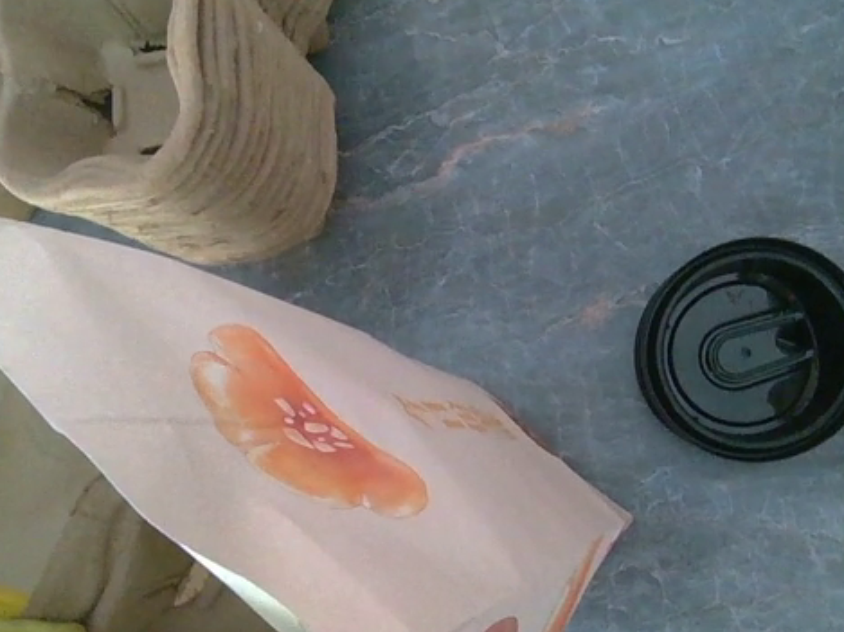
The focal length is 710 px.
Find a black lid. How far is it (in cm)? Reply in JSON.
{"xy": [756, 337], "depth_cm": 29.5}
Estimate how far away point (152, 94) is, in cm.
30.0
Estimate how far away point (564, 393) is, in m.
0.348
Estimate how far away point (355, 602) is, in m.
0.090
